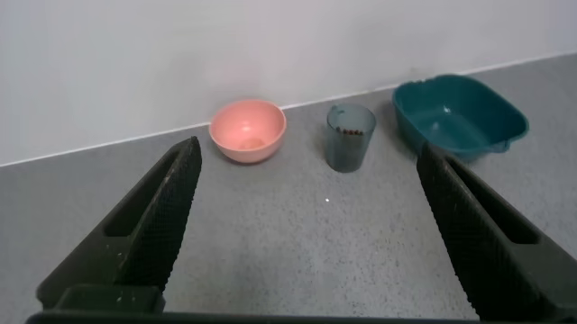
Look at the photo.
the cup z distance from camera ... 48.0 centimeters
the cup longest visible dimension ... 12.8 centimeters
the bowl at column 248, row 129 distance from the cup at column 350, row 136 ... 23.8 centimeters
the cup grip opening ... 7.5 centimeters
